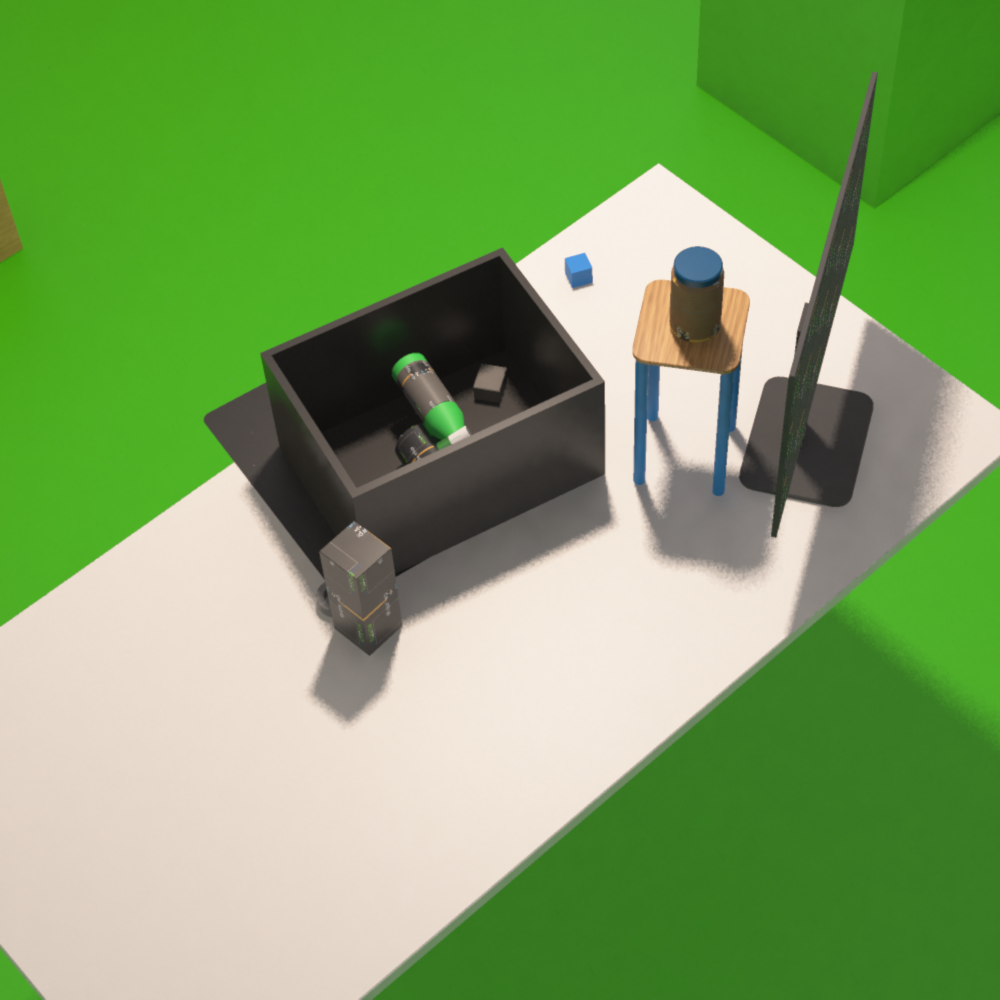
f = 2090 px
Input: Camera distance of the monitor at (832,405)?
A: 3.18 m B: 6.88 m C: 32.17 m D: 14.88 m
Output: A: 3.18 m
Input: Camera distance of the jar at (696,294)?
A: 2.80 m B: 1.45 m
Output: A: 2.80 m
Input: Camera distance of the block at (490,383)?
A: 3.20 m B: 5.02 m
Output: A: 3.20 m
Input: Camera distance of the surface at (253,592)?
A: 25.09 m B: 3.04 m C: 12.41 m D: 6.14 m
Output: B: 3.04 m
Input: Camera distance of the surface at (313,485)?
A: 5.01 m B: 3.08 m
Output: B: 3.08 m
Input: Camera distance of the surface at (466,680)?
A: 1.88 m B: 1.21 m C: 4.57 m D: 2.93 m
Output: D: 2.93 m
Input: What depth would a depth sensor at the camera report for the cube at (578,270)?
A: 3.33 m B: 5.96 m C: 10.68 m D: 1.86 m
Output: A: 3.33 m
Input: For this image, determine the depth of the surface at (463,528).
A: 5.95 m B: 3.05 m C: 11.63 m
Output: B: 3.05 m
